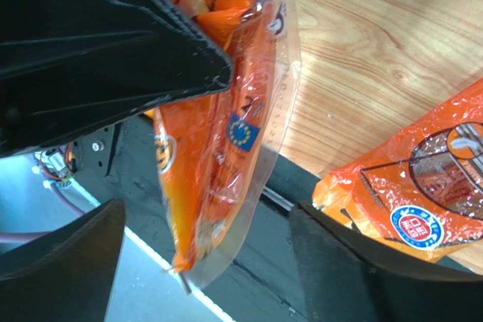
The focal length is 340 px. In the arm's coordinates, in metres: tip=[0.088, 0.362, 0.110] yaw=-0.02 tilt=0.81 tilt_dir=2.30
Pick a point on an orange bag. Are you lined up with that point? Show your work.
Orange bag: at (445, 185)
Where the gripper would land if lowered vertically: (205, 209)
Error right in the image ≈ 0.085 m
Error up in the image ≈ 0.006 m
Image right, in the arm's axes = (cos(yaw), sin(yaw)) = (cos(-0.02), sin(-0.02)) = (1.000, -0.020)
Image up, in the arm's axes = (-sin(yaw), cos(yaw)) = (0.020, 1.000)
Move = error right × image right + error up × image up = 0.085 × (1.000, -0.020) + 0.006 × (0.020, 1.000) = (0.085, 0.004) m
New position = tip + move = (0.088, 0.362) + (0.085, 0.004) = (0.173, 0.366) m
Length of the move = √(0.085² + 0.004²) = 0.085 m
Lined up (within 0.02 m)? 0.085 ≥ 0.02, so no
